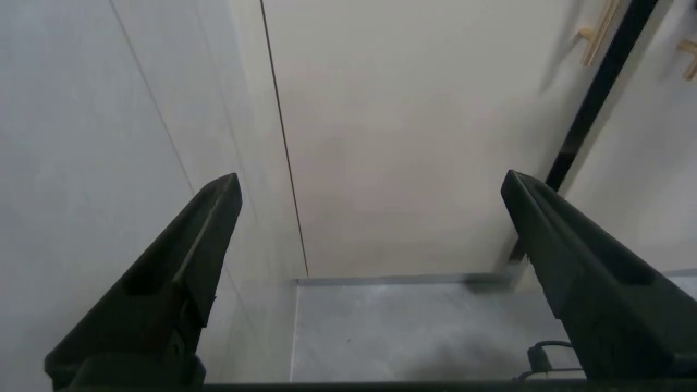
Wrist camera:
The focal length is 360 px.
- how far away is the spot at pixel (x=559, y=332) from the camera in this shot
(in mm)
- 712 millimeters
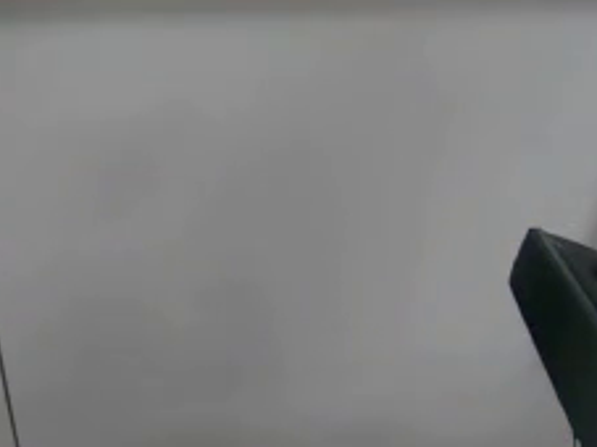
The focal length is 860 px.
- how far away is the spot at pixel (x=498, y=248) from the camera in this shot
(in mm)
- 420 millimeters
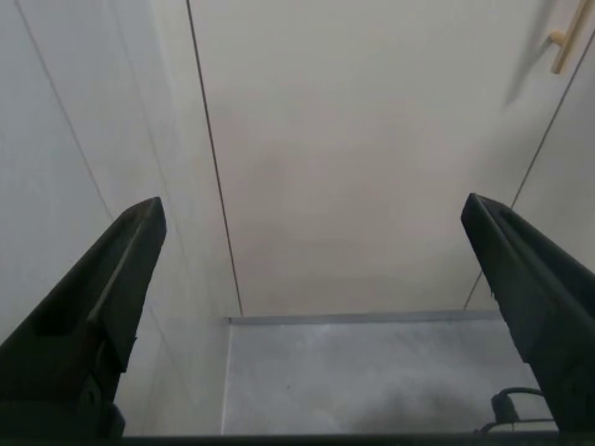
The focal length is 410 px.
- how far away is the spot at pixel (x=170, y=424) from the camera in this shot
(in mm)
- 403 millimeters
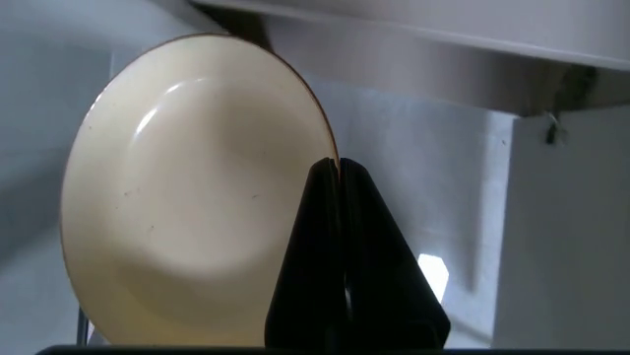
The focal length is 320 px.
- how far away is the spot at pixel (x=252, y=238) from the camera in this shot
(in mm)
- 168 millimeters
